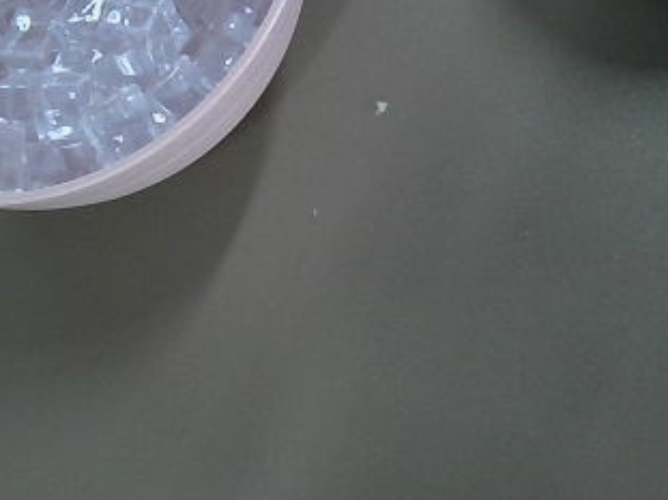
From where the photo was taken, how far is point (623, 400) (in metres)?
0.353

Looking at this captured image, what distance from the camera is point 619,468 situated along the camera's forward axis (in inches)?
13.73

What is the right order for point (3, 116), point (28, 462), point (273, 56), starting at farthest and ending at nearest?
point (28, 462) → point (3, 116) → point (273, 56)

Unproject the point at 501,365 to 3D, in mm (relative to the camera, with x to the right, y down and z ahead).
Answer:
(60, 42, 362)

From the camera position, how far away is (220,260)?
1.273 feet

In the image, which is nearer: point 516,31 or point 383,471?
point 383,471

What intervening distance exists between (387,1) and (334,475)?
18.7 cm

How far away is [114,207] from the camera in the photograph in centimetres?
40.0

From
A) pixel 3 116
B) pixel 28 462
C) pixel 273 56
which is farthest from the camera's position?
pixel 28 462

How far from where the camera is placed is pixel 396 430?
36.3cm

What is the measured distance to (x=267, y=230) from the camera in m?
0.387

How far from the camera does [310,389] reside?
1.219 ft

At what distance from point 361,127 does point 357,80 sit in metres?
0.020

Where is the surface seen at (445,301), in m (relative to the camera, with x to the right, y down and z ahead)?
(0.041, 0.019, 0.371)

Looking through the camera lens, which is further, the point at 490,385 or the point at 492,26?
the point at 492,26

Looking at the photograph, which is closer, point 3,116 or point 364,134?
point 3,116

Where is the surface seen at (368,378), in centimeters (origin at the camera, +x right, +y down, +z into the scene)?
(1.3, 4.8, 36.9)

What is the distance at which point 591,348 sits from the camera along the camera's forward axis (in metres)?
0.358

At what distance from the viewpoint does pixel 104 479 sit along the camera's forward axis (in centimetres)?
37.8

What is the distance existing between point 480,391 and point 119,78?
172mm

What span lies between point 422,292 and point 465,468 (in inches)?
2.57

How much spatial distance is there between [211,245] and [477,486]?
135 millimetres

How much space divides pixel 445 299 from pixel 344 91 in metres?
0.092
